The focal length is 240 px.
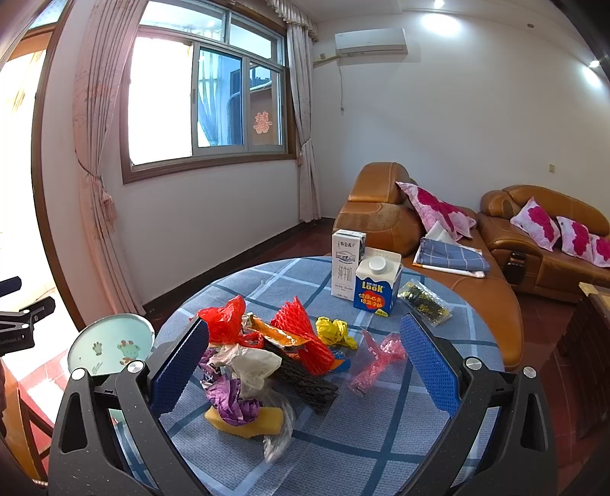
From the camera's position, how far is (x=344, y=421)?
0.708 ft

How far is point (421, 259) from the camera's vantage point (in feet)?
3.388

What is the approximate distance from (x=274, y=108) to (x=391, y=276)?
2408mm

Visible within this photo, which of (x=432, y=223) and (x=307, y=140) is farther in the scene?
(x=307, y=140)

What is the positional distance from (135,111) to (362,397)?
1.642 metres

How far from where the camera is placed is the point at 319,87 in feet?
7.645

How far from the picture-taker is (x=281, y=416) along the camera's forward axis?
19.9cm

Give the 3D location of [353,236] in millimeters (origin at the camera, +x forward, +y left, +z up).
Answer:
(411, -93, 24)

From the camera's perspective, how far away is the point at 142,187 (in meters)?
1.117

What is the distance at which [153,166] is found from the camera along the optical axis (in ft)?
3.828

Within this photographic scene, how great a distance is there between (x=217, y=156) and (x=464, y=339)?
180.7 centimetres

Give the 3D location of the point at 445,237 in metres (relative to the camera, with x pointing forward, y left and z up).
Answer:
(1.185, -0.835, 0.072)

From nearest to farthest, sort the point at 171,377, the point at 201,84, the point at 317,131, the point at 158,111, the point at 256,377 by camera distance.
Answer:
the point at 171,377 < the point at 256,377 < the point at 158,111 < the point at 201,84 < the point at 317,131

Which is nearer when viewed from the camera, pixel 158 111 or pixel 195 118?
pixel 158 111

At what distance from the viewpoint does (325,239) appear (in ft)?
8.402

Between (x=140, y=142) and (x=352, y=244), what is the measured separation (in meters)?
1.410

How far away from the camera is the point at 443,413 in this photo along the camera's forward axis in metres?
0.193

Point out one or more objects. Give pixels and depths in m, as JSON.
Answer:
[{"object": "pink plastic scrap", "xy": [378, 363], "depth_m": 0.264}, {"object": "purple wrapper", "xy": [229, 401], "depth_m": 0.180}, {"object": "crumpled yellow wrapper", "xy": [336, 332], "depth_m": 0.279}, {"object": "shorter blue carton", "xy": [376, 286], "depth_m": 0.395}, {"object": "dark ridged wrapper", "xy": [305, 382], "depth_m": 0.238}, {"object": "dark snack packet", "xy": [425, 301], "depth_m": 0.394}]
